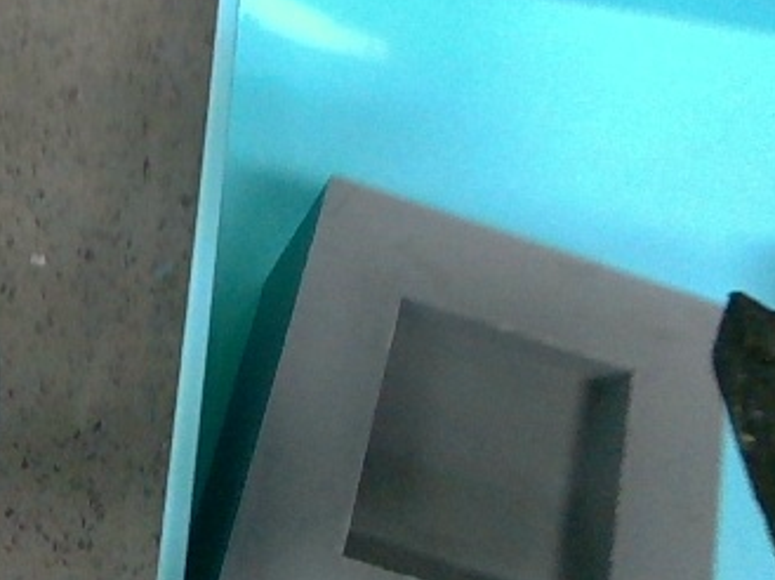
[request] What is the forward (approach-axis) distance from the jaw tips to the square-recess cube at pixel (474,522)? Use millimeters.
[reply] Estimated 43mm.
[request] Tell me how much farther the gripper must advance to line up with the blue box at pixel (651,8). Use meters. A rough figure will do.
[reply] About 0.23m along the axis.
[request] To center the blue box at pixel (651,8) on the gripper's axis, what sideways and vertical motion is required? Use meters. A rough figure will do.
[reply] You'd move 0.13m right and 0.05m down.
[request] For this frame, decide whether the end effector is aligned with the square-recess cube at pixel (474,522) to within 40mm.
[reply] No.
